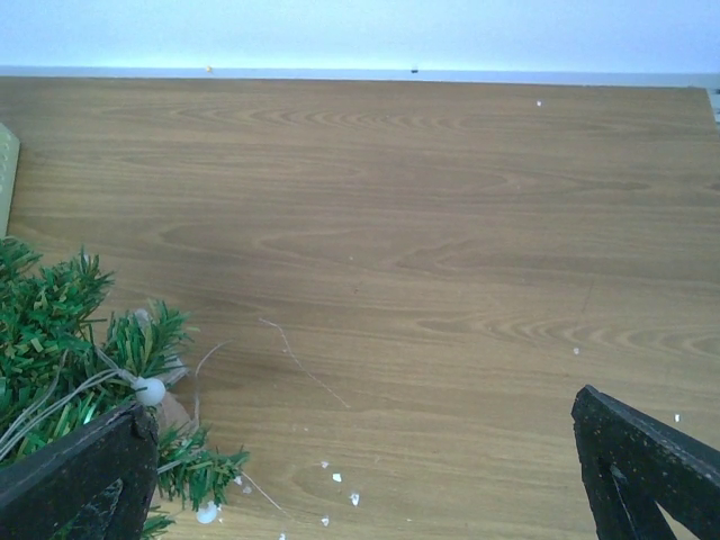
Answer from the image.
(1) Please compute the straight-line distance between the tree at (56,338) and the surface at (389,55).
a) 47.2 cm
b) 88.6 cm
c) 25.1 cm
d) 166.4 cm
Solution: a)
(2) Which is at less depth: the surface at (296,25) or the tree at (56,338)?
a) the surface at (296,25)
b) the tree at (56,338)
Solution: b)
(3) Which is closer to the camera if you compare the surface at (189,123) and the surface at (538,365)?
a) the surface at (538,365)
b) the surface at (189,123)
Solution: a)
